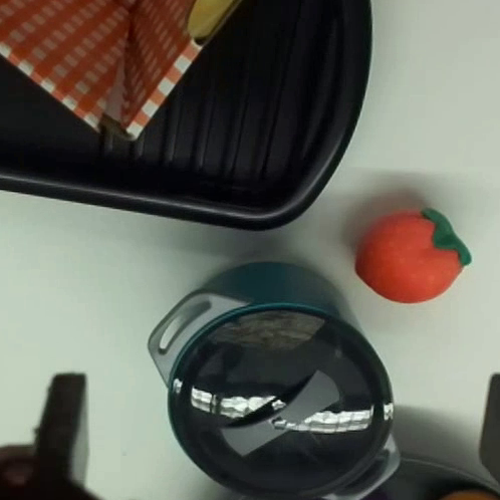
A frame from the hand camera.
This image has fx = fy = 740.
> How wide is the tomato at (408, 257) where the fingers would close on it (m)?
0.052 m
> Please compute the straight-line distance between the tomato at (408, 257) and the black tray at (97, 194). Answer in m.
0.169 m
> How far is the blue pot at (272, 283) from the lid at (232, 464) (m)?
0.098 m
